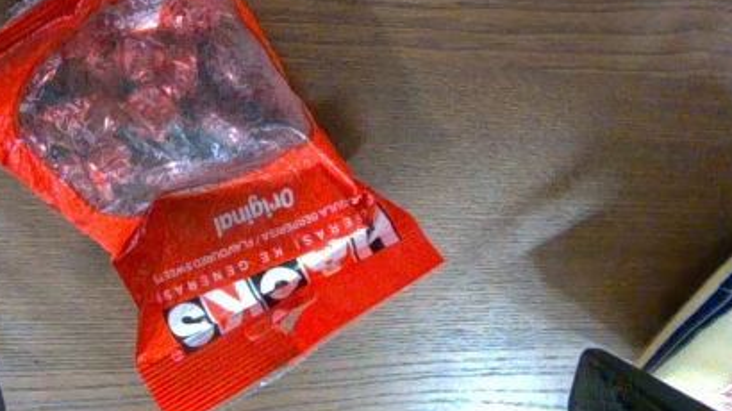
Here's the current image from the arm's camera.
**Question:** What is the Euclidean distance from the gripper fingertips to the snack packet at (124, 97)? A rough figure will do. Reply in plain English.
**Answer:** Around 12 centimeters to the snack packet at (124, 97).

